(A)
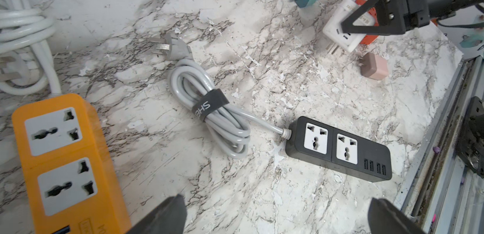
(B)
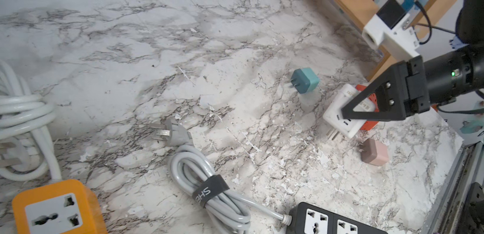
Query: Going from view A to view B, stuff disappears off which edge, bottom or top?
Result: bottom
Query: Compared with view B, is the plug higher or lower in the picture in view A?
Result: higher
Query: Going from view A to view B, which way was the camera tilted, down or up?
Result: up
